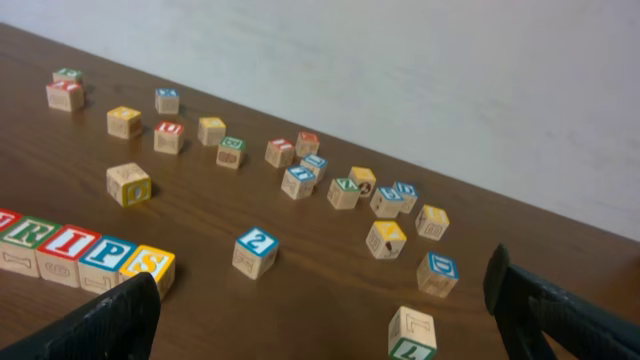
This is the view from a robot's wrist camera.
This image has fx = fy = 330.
(1) Q: fingertip offset to the pale block located at (412,329) in gripper frame? Answer in cm.
Solution: right 8, then down 15, then forward 11
(2) How far ahead along the tool axis is the yellow block located at (390,230) from the TCP? Answer in cm. Just the number.
Solution: 24
(3) The blue-faced cube located at (256,244) left of the gripper?
Solution: yes
